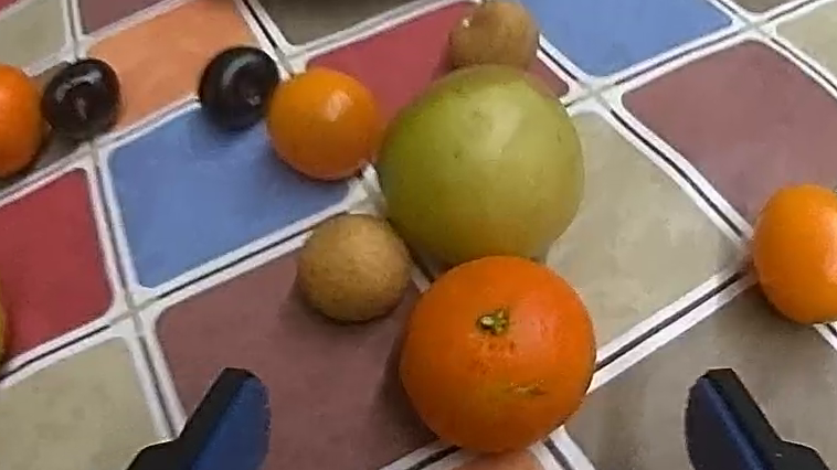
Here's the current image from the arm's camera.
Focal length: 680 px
After swapping the smaller orange located at column 816, row 254 with the green pear, is the smaller orange located at column 816, row 254 on the left or right side of the green pear, as seen by the camera?

left

Interpolating halfway from the green pear toward the small brown fruit located at column 355, row 267, is the new point to the right or left of where you started?

left

If you slide a sheet of paper up over the printed photo from its bottom edge, which of the big orange located at column 498, row 353 or the small brown fruit located at column 355, row 267 gets hidden first?

the big orange

Going straight to the big orange located at column 498, row 353 from the dark plum, does the wrist move toward the image's left or right side?

right

If the smaller orange located at column 816, row 254 and the dark plum were packed in a box in reverse order from how the photo shows them, which side would the smaller orange located at column 816, row 254 be on, left or right?

left

A laser rangefinder at the camera fires one pulse that strikes both the dark plum and the big orange located at column 498, row 353. Does the reflection off the dark plum come back later?

yes

